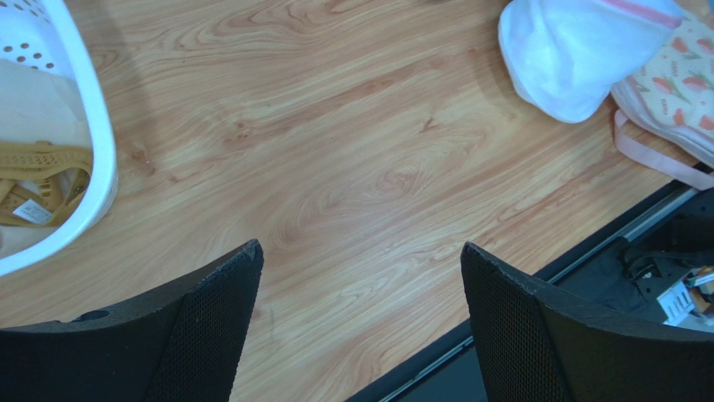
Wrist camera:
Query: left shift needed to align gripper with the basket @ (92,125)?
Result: Yes
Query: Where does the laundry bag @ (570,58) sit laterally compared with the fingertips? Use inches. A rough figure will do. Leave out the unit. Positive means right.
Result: +8
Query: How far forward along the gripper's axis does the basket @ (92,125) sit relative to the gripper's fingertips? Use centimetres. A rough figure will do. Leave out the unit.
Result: 11
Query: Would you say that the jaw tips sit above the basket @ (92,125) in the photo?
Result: No
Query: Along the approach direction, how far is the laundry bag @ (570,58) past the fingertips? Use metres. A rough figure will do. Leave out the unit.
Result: 0.26
